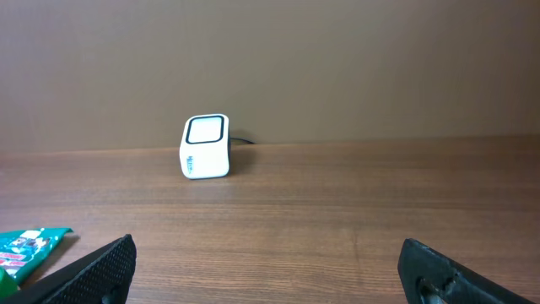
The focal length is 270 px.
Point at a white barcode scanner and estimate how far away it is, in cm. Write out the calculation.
Pixel: (205, 146)
Endpoints: (180, 146), (229, 146)
Span in the image = 229 - 180 = 49 px
Real span: about 9.4 cm
Depth = focal length * real span / span in the image = 270 * 9.4 / 49 = 51.8 cm
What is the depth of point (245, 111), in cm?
61.4
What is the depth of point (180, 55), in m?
0.572
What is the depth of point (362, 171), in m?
0.500
